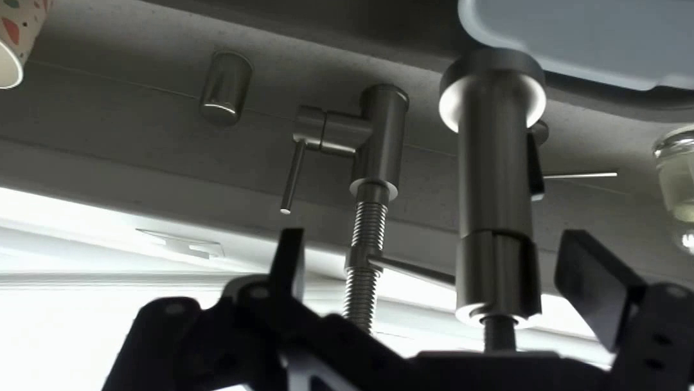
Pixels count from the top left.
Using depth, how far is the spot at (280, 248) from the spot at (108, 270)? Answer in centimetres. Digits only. 45.5
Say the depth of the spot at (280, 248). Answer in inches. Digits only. 5.5
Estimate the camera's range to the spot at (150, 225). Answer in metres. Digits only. 0.466
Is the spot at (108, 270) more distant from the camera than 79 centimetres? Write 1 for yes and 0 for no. 0
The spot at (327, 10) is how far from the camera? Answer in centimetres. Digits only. 48.1
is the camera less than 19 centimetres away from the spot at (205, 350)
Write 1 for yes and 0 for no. 1
